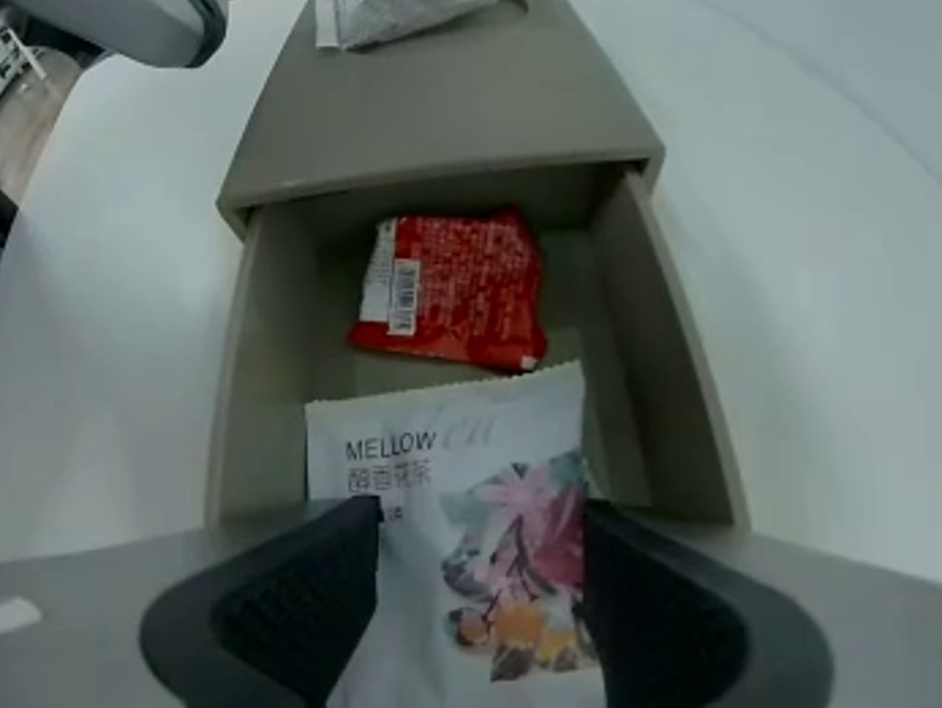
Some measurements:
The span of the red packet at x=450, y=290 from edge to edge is 58 mm.
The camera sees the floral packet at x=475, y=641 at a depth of 87 mm.
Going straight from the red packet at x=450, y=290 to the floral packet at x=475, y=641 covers 102 mm.
